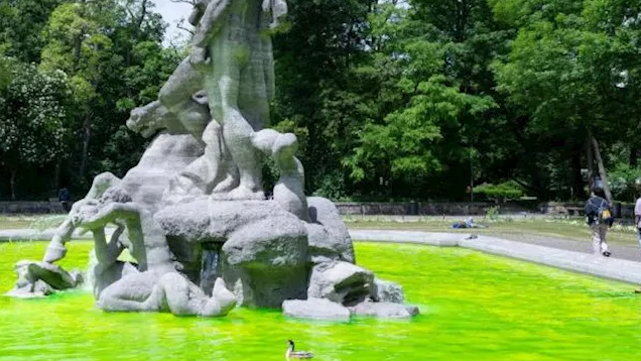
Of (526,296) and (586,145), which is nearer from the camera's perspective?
(526,296)

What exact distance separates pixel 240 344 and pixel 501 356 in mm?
2488

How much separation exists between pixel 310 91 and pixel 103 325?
34.8m

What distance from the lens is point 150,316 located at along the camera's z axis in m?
10.0

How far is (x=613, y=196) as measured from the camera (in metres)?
49.8

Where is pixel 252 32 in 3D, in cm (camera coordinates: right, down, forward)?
(-102, -221, 1250)

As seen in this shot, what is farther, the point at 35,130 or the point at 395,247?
the point at 35,130

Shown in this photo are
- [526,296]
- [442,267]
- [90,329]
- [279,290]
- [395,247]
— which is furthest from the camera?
[395,247]

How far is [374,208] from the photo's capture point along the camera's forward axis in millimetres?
39958

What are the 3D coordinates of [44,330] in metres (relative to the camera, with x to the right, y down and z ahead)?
(-3.05, 1.66, 9.09)

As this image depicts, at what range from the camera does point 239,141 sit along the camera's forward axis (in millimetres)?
12095

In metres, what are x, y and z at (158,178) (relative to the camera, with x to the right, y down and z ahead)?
(-2.70, -0.02, 13.85)

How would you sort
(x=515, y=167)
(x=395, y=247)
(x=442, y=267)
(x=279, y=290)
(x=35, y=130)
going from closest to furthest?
(x=279, y=290), (x=442, y=267), (x=395, y=247), (x=35, y=130), (x=515, y=167)

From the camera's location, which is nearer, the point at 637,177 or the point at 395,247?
the point at 395,247

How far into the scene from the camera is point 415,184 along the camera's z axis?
1715 inches

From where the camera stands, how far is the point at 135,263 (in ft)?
39.3

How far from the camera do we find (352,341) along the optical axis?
8.63 meters

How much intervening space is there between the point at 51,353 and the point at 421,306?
17.5 ft

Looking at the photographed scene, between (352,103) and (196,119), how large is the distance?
28.5 meters

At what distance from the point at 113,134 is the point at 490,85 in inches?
800

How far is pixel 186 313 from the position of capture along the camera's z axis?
994cm

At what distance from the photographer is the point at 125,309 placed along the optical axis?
1027cm

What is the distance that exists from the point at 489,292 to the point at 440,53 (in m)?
29.0
